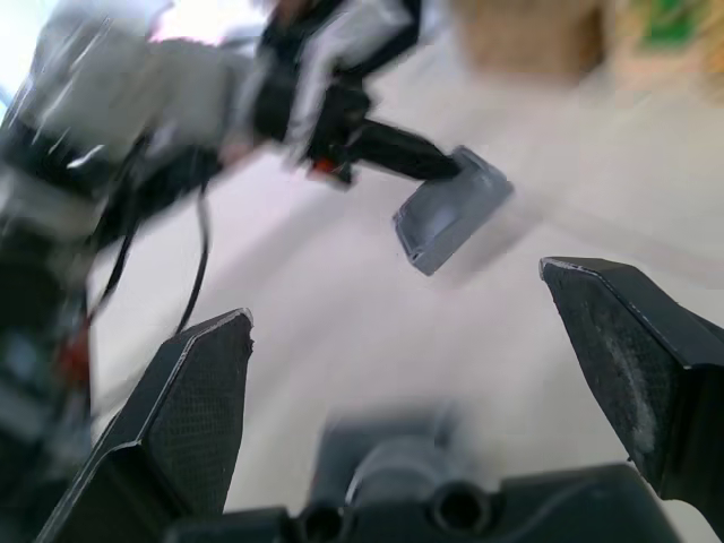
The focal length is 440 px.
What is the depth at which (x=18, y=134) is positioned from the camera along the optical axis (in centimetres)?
21.7

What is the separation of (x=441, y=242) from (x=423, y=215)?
0.030 m

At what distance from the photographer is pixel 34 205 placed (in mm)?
224

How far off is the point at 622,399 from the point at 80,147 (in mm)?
256

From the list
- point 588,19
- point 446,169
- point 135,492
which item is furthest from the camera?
point 588,19

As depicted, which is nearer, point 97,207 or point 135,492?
point 135,492

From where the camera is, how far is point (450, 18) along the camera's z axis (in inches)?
20.96

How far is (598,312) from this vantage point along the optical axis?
7.9 centimetres

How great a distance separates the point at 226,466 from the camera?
81mm

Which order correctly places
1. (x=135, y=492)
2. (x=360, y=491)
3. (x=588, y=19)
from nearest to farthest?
(x=135, y=492) → (x=360, y=491) → (x=588, y=19)

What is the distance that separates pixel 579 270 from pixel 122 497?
85 millimetres

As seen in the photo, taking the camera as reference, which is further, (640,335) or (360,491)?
(360,491)

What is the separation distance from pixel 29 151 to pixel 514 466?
0.279 metres

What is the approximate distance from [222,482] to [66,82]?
0.220 m

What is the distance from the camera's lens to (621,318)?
72 mm

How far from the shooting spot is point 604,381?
0.263 feet

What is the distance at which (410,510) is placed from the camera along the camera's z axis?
5.4cm

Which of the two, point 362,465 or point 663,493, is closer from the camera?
point 663,493

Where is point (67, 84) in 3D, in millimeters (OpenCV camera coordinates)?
(-144, -89, 212)

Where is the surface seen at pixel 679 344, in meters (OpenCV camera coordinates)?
(0.044, 0.011, 0.061)

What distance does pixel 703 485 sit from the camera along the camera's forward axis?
2.45 inches

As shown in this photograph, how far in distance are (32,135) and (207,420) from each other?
0.216 m

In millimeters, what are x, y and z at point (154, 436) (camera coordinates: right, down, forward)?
(-30, 24, 62)
